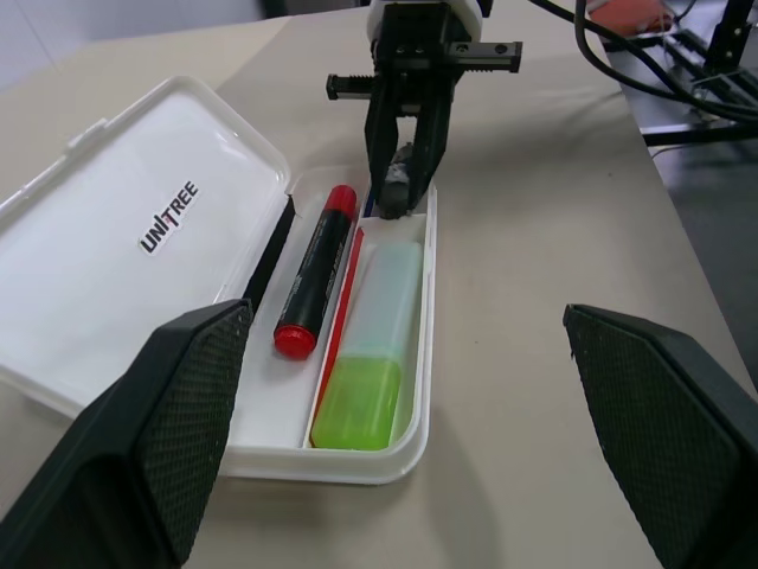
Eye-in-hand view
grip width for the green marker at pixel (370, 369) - 2.5 cm.
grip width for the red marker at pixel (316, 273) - 1.6 cm.
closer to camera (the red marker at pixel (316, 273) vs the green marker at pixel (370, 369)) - The green marker.
